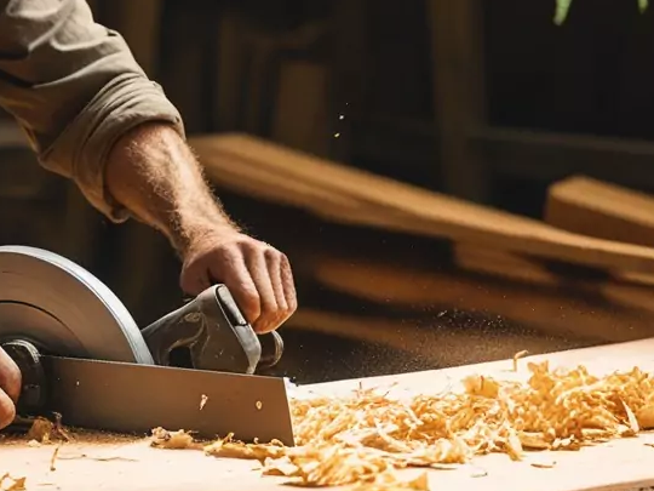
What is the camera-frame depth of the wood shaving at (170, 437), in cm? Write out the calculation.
Edge pixels: (150, 437), (195, 440)
True size across the view: about 5.9 cm
Apparent size = sqrt((195 - 150)^2 + (440 - 437)^2) = 45 px
Focal length: about 1860 px
Distance = focal length * true size / apparent size = 1860 * 5.9 / 45 = 243.9 cm
